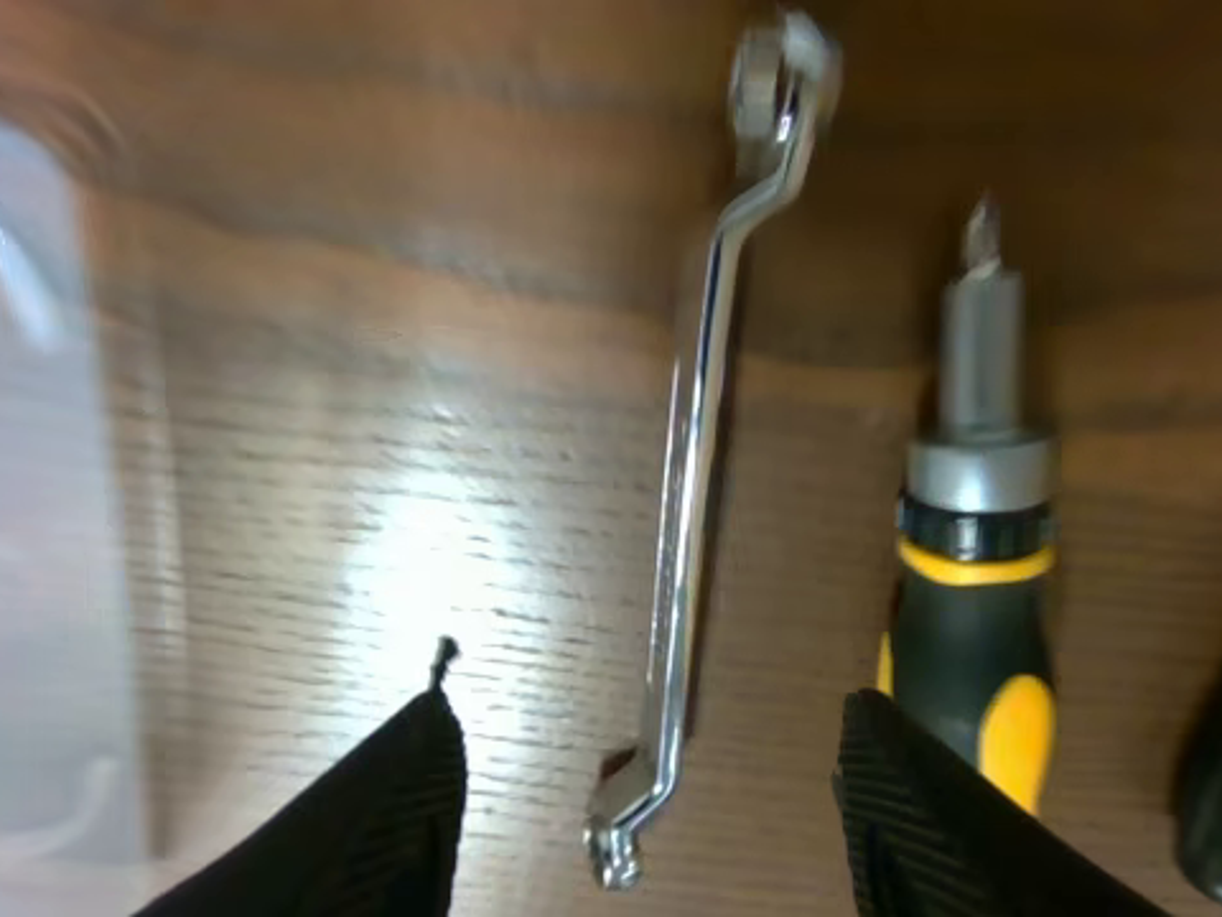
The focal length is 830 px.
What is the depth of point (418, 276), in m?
0.140
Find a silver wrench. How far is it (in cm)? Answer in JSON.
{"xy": [787, 62], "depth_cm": 12.8}
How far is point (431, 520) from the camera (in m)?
0.157
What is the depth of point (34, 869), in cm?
18.7
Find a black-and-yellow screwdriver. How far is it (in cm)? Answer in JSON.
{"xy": [963, 650], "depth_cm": 13.6}
